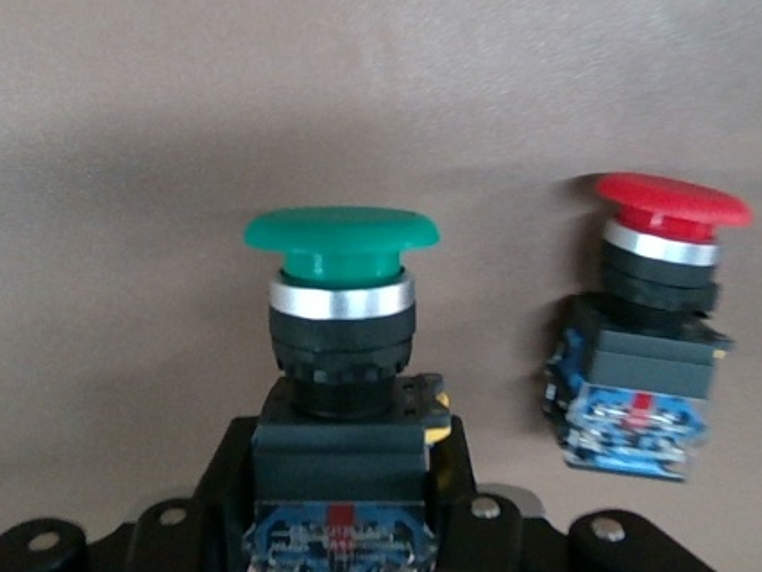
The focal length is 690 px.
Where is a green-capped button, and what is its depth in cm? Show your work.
Location: (337, 247)
Edges: (254, 247), (424, 247)
Size in the image = 424 - 254 = 170 px
Actual size ≈ 3.3 cm
Depth = focal length * actual size / size in the image = 690 * 3.3 / 170 = 13.4 cm
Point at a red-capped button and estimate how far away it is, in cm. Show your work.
Location: (669, 208)
Edges: (598, 192), (743, 225)
Size in the image = sqrt((743 - 598)^2 + (225 - 192)^2) = 149 px
Actual size ≈ 3.5 cm
Depth = focal length * actual size / size in the image = 690 * 3.5 / 149 = 16.2 cm
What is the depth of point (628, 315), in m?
0.179
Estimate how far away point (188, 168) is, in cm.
18.9
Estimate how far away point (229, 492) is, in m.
0.127
